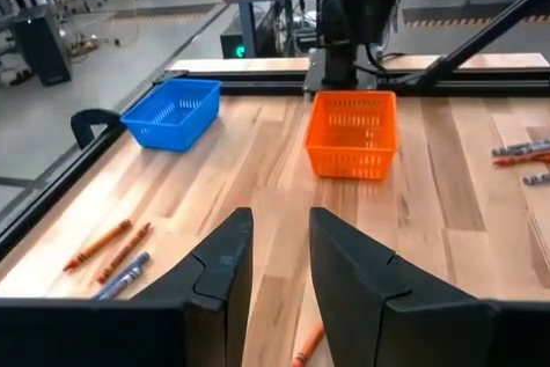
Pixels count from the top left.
The orange crayon at (125, 224): how far in front of the fingers, along the direction the hand points?
315 mm
Find the left/right offset of the orange crayon at (125, 224) relative to the tips of the gripper.
166 mm to the left
